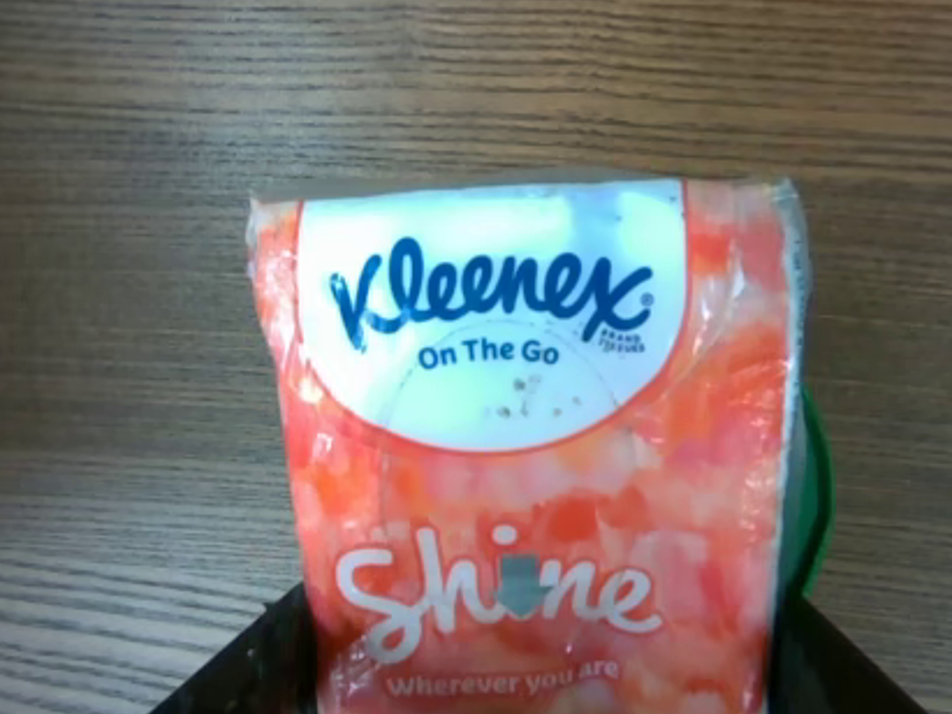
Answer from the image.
Query: Across and up/down, how far is the orange plastic Kleenex tissue pack from where the TCP is pointing (cm)? A rough figure will do.
Result: right 0 cm and up 3 cm
Query: Estimate the distance from the camera to the orange plastic Kleenex tissue pack. [cm] A rough figure will do.
Result: 7 cm
